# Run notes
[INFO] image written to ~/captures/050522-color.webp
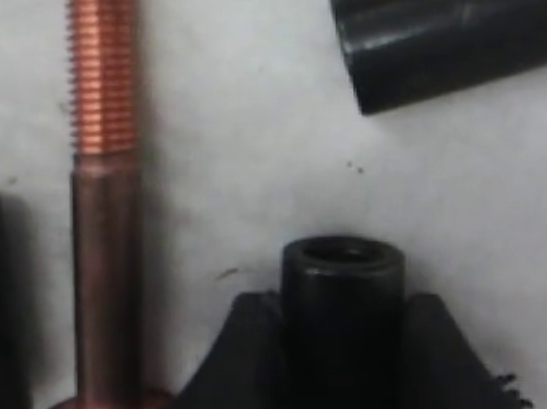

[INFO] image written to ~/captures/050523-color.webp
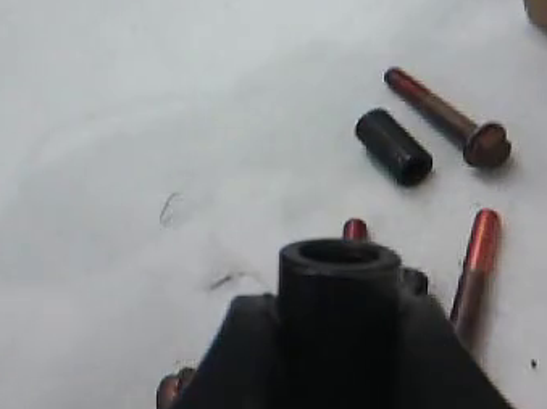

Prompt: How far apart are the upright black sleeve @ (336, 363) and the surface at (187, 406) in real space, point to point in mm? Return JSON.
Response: {"answer_mm": 24}

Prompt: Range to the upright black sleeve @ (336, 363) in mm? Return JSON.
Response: {"answer_mm": 104}

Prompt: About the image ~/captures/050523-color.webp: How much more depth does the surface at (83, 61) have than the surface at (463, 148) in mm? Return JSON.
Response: {"answer_mm": 124}

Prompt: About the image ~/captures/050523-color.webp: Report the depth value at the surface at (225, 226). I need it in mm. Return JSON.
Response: {"answer_mm": 338}

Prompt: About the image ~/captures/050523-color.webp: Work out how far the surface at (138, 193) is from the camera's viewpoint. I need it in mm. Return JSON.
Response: {"answer_mm": 365}

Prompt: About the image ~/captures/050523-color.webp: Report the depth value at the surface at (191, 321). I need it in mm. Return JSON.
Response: {"answer_mm": 316}

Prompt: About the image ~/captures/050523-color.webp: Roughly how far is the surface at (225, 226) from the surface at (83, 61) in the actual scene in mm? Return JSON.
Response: {"answer_mm": 153}

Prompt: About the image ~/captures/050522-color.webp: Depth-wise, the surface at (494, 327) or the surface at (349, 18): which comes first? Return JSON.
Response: {"answer": "surface at (349, 18)"}

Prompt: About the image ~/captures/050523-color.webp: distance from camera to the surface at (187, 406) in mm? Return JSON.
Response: {"answer_mm": 88}

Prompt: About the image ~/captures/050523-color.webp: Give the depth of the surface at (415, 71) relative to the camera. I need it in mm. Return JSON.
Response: {"answer_mm": 355}

